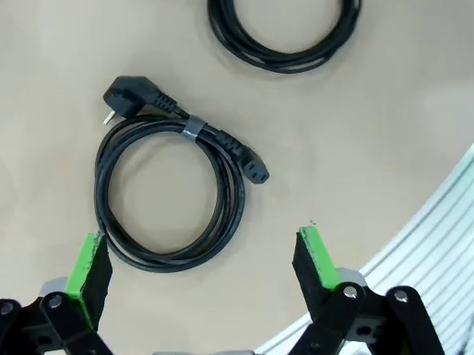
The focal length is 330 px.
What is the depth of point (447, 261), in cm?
43.8
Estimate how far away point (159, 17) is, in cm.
31.5
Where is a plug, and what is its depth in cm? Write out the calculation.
Pixel: (128, 93)
Endpoints: (134, 77), (139, 111)
Span in the image = √((139 - 134)² + (111 - 77)²) = 34 px
Real span ≈ 3.2 cm
Distance = focal length × real span / span in the image = 330 × 3.2 / 34 = 31.1 cm
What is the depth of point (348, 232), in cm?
30.9
